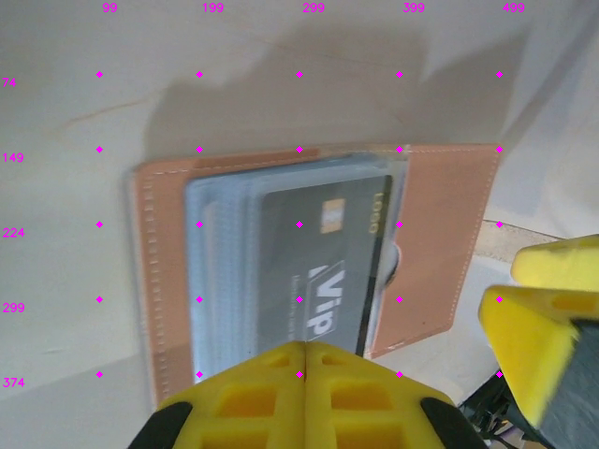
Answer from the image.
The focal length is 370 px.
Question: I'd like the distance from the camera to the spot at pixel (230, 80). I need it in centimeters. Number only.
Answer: 9.6

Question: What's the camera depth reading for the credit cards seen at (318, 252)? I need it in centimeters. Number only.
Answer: 12.0

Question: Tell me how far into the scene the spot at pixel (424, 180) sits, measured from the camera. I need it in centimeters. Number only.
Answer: 15.2

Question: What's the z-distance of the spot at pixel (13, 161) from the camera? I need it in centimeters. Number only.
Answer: 7.4

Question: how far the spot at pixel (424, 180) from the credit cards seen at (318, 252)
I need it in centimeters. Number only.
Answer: 6.2

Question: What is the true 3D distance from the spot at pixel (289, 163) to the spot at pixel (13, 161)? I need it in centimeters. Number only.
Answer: 7.0

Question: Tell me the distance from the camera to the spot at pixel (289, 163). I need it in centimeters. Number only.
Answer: 11.6

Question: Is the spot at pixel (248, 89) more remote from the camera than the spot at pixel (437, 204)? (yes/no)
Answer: No.

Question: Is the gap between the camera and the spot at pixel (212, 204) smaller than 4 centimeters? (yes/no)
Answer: No.

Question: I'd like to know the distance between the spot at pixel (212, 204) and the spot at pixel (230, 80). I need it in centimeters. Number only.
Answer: 3.3

